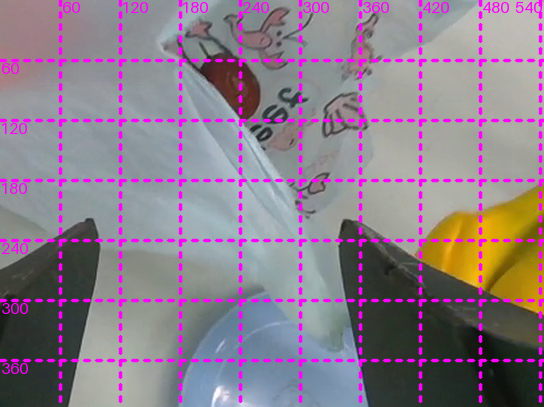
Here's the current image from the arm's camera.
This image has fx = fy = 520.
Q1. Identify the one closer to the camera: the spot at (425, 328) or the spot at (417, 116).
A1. spot at (425, 328)

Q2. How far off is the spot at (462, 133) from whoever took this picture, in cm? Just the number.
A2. 55.2

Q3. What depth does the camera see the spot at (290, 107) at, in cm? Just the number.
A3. 48.9

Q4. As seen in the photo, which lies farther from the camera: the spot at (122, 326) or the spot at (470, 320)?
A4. spot at (122, 326)

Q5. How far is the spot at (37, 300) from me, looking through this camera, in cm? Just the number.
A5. 10.0

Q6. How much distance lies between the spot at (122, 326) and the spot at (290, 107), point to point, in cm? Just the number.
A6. 24.8

